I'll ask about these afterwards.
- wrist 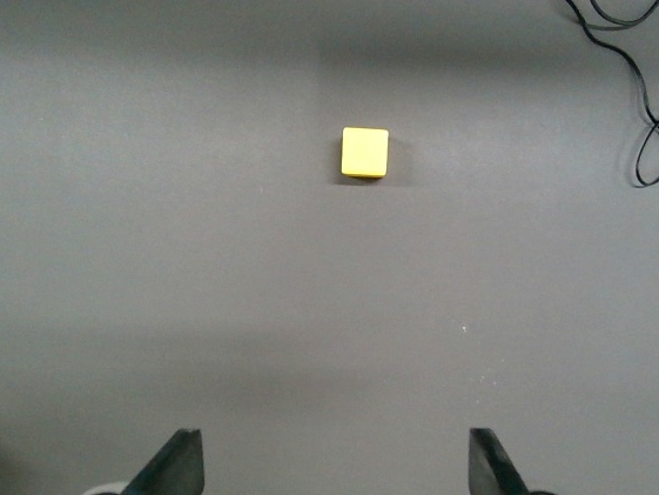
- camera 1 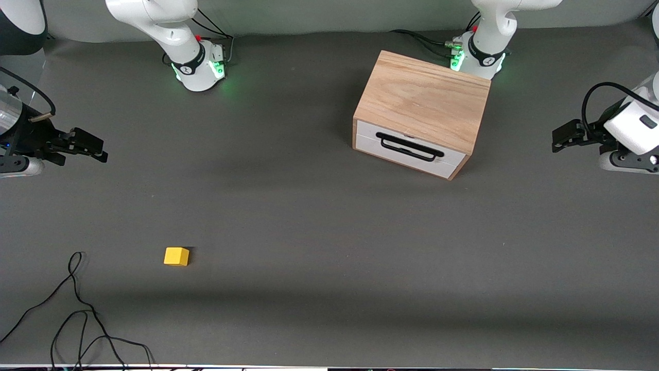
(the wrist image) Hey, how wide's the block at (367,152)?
Roughly 5.4 cm.

